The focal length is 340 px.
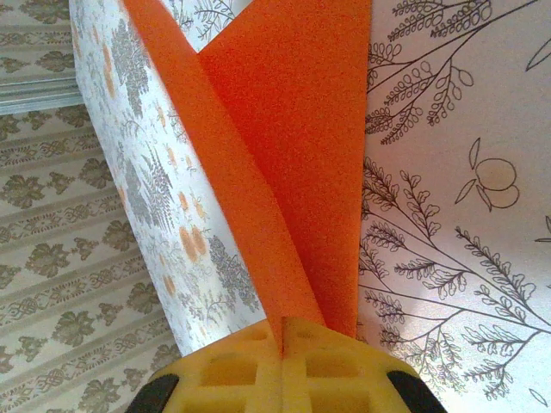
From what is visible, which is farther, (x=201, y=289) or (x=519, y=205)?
(x=201, y=289)

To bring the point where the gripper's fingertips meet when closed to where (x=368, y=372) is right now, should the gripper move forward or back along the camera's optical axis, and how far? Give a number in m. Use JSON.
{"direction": "back", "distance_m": 0.029}

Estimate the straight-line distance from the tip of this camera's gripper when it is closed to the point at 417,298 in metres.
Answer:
0.055

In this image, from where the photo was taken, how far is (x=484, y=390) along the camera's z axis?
0.356 feet

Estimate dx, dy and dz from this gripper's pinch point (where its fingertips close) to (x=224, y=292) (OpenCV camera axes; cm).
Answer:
(-5.0, 4.2, 20.9)

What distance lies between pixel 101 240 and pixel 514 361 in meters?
0.732

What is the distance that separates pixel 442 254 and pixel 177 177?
25.0 centimetres

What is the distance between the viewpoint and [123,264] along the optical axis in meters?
0.697

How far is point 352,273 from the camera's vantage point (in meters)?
0.139

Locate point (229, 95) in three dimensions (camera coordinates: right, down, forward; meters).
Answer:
(-0.022, -0.051, 0.154)

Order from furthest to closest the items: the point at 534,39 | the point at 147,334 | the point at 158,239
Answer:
1. the point at 147,334
2. the point at 158,239
3. the point at 534,39

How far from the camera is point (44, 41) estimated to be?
567 millimetres

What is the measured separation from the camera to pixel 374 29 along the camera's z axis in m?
0.100

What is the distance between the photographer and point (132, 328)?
681 millimetres

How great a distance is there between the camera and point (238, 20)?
140mm

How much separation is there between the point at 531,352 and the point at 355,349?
2.29 inches

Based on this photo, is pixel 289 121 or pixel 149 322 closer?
pixel 289 121

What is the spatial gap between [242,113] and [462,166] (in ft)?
0.309

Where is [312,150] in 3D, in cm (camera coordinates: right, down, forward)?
(1.3, -2.2, 13.2)

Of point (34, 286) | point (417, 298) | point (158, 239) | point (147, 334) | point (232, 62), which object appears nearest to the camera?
point (417, 298)

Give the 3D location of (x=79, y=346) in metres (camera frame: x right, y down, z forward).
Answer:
(-0.380, 0.268, 0.636)

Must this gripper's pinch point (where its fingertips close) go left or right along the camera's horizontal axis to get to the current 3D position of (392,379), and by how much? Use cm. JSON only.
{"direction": "right", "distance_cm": 1.9}

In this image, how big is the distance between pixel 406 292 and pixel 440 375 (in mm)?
33

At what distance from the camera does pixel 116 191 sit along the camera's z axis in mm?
722

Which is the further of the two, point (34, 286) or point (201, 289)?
point (34, 286)

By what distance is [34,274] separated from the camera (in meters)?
0.626

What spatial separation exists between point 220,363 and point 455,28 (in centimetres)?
9.6
